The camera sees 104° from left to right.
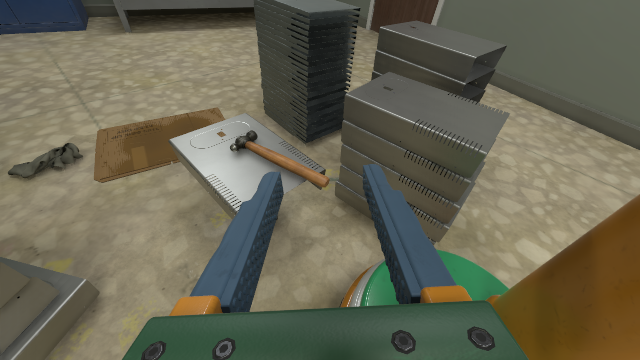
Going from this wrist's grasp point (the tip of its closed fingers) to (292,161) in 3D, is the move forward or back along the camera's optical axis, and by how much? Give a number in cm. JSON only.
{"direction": "forward", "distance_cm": 47.8}

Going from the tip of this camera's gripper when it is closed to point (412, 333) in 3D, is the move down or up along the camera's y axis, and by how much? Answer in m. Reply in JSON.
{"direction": "down", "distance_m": 0.032}

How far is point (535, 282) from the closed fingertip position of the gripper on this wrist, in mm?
418

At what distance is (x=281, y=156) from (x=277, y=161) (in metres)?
0.017

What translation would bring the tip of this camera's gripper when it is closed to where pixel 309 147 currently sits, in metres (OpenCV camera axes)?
(-0.050, -0.150, 1.009)

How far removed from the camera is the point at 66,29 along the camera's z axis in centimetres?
205.8

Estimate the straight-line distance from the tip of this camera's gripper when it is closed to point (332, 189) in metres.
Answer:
0.825

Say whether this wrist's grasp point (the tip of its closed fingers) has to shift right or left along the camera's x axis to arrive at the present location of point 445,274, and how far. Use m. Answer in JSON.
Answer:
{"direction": "right", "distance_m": 0.037}

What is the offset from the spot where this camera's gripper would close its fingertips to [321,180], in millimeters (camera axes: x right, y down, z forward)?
(2, 1, 440)

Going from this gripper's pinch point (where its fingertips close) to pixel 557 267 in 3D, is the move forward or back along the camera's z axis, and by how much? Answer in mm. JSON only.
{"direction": "forward", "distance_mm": 183}

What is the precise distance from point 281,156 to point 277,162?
19mm

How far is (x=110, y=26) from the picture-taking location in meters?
2.243

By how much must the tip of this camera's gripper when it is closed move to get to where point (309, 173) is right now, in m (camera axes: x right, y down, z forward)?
(-0.027, -0.016, 0.454)

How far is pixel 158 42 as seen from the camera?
204.1 centimetres

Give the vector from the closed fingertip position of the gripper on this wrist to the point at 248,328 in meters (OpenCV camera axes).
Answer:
(-0.017, 0.033, -0.111)

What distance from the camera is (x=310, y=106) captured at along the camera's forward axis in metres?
1.100

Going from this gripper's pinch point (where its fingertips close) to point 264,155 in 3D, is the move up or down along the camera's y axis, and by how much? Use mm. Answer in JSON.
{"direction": "up", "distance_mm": 64}

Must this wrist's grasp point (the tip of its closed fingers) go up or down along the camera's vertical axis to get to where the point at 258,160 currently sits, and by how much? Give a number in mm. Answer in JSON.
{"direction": "up", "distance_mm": 52}

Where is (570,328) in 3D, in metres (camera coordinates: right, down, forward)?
(0.307, 0.182, 0.312)

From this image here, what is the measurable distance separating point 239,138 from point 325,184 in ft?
0.915
